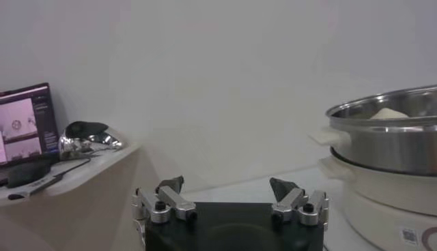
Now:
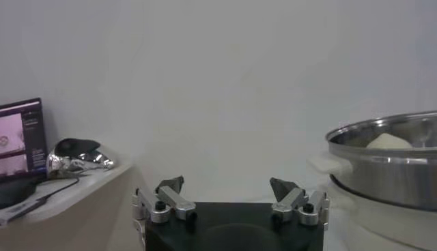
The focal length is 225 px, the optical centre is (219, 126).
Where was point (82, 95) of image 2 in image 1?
[88, 78]
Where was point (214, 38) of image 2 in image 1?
[216, 18]
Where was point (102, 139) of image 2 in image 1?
[108, 121]
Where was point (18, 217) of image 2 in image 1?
[39, 191]
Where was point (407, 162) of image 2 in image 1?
[404, 131]
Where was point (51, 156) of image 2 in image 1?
[62, 138]
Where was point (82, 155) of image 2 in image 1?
[91, 137]
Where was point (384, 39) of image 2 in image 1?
[390, 15]
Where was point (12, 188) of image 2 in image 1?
[29, 167]
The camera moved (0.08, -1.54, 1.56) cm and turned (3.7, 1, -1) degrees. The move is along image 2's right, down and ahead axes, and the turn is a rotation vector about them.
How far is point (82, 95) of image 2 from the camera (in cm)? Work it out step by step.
In image 1: (88, 78)
Lens distortion: small
Without the rotation = (88, 78) rotated by (-3.7, -1, 1) degrees = (85, 90)
Disparity in y = 90 - 95 = -5 px, too small to triangulate
Depth ≈ 70.9 cm
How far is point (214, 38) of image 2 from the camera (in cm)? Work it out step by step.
In image 1: (216, 18)
Lens distortion: small
Without the rotation = (216, 18) rotated by (-3.7, -1, 1) degrees = (214, 35)
Disparity in y = 35 - 38 = -3 px, too small to triangulate
Depth ≈ 67.8 cm
